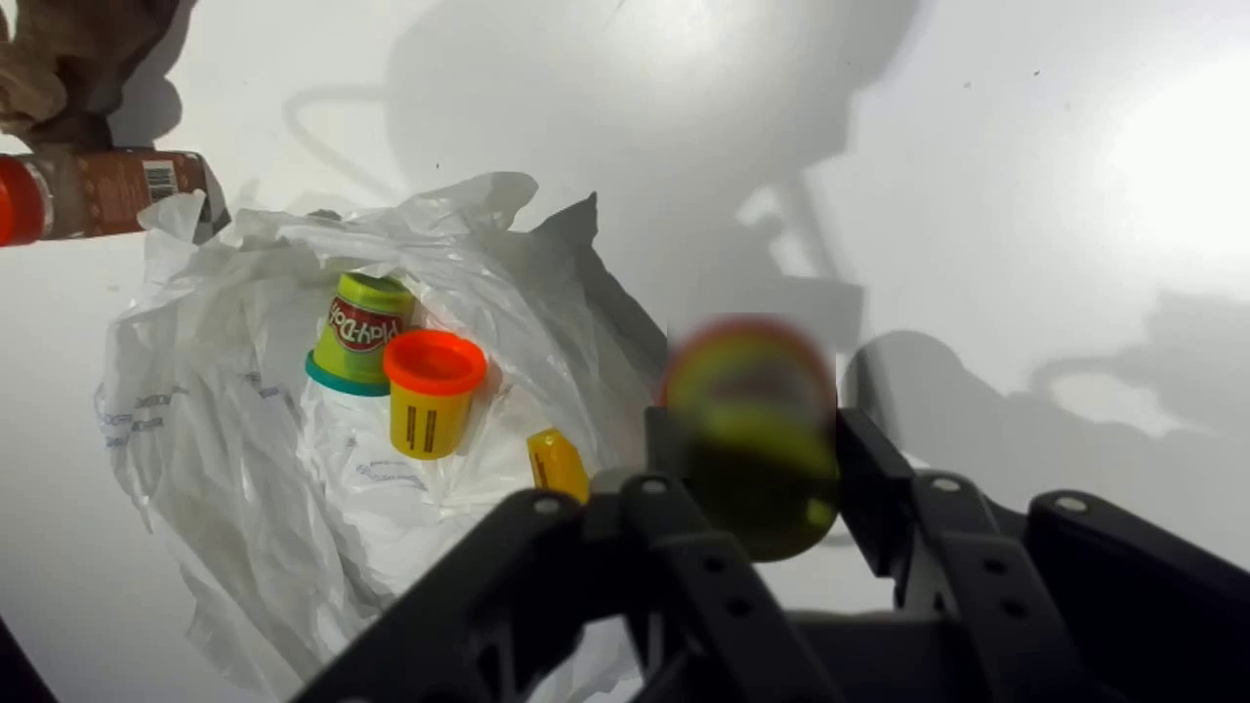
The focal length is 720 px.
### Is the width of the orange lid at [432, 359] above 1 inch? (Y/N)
Y

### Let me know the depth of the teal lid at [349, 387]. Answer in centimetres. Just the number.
36.8

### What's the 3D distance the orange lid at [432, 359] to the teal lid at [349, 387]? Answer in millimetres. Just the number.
45

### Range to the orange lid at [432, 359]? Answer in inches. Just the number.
14.5

